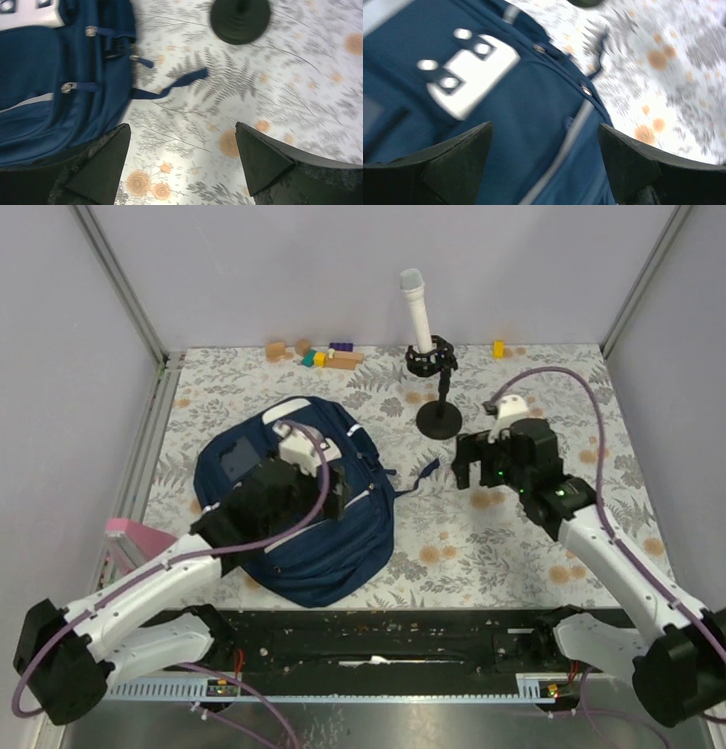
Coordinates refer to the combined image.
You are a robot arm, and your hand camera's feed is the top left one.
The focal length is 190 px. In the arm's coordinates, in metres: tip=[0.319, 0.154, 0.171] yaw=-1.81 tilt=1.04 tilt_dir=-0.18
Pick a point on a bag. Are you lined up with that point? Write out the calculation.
Bag: at (39, 94)
Spot straight below the gripper: (194, 131)
Gap right in the picture ≈ -0.189 m
Gap up in the picture ≈ 0.045 m
Picture right, in the arm's axes = (cos(yaw), sin(yaw)) = (cos(-1.81), sin(-1.81)) = (-0.237, -0.972)
Picture up, in the arm's axes = (-sin(yaw), cos(yaw)) = (0.972, -0.237)
Move = gap right × picture right + gap up × picture up = -0.189 × (-0.237, -0.972) + 0.045 × (0.972, -0.237) = (0.089, 0.173) m
Target = tip + move = (0.319, 0.154) + (0.089, 0.173) = (0.408, 0.327) m
Distance to move = √(0.089² + 0.173²) = 0.195 m
Lined up (within 0.02 m)? 0.195 ≥ 0.02, so no
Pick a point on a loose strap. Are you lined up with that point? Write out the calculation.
Loose strap: at (171, 85)
Spot straight below the gripper: (194, 131)
Gap right in the picture ≈ -0.038 m
Gap up in the picture ≈ 0.080 m
Picture right, in the arm's axes = (cos(yaw), sin(yaw)) = (cos(-1.81), sin(-1.81)) = (-0.237, -0.972)
Picture up, in the arm's axes = (-sin(yaw), cos(yaw)) = (0.972, -0.237)
Move = gap right × picture right + gap up × picture up = -0.038 × (-0.237, -0.972) + 0.080 × (0.972, -0.237) = (0.087, 0.018) m
Target = tip + move = (0.319, 0.154) + (0.087, 0.018) = (0.406, 0.172) m
Distance to move = √(0.087² + 0.018²) = 0.089 m
Lined up (within 0.02 m)? 0.089 ≥ 0.02, so no
